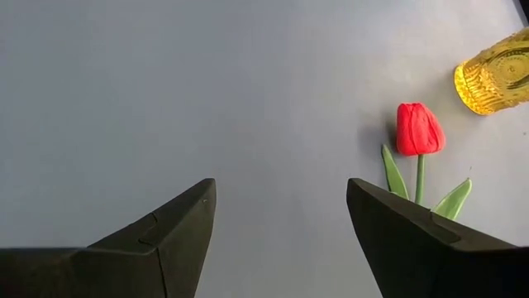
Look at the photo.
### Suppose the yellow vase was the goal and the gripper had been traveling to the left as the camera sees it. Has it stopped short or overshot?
Overshot.

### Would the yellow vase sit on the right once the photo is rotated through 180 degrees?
No.

